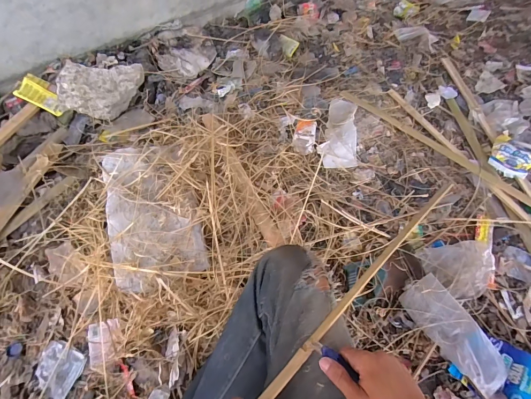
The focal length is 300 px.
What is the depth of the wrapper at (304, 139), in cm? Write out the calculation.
Edges: (305, 119), (302, 154)
True span ≈ 10.9 cm
Apparent span = √((305 - 302)² + (154 - 119)²) = 35 px
Depth = focal length × true span / apparent span = 300 × 10.9 / 35 = 93.4 cm
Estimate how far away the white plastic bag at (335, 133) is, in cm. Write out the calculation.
Edges: (336, 98), (337, 168)
True span ≈ 22.3 cm
Apparent span = √((337 - 336)² + (168 - 98)²) = 70 px
Depth = focal length × true span / apparent span = 300 × 22.3 / 70 = 95.6 cm
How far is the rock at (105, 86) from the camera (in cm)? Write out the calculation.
Edges: (56, 78), (143, 82)
True span ≈ 26.5 cm
Apparent span = √((143 - 56)² + (82 - 78)²) = 87 px
Depth = focal length × true span / apparent span = 300 × 26.5 / 87 = 91.4 cm
